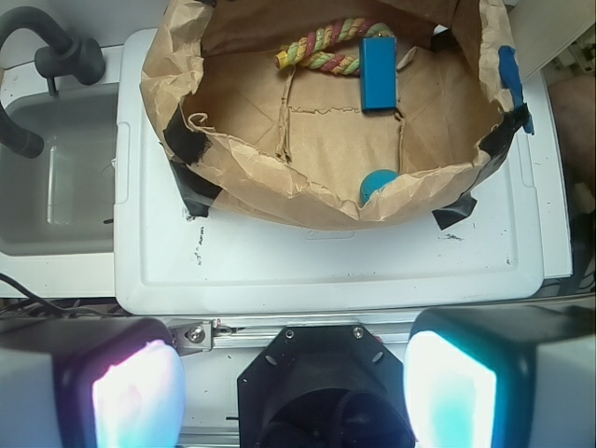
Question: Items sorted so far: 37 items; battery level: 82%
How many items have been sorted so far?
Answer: So far, 37 items have been sorted.

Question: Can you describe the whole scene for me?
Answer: An open brown paper bag, held with pieces of tape, rests on a white surface with a few colorful items inside it. A gray sink with a dark faucet is on the left. Parts of the gripper, with two brightly glowing pads, show along the bottom.

Question: Between the surface at column 247, row 336 and the bag located at column 280, row 201, which is at greater depth?
Answer: the surface at column 247, row 336

Question: how far the bag located at column 280, row 201 from the blue block located at column 378, row 74
Answer: 0.180 metres

Question: How far does the blue block located at column 378, row 74 lie from the point of view of this shot?
Answer: 0.269 metres

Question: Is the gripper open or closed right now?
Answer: It looks open.

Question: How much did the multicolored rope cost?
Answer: Can't tell from the photo.

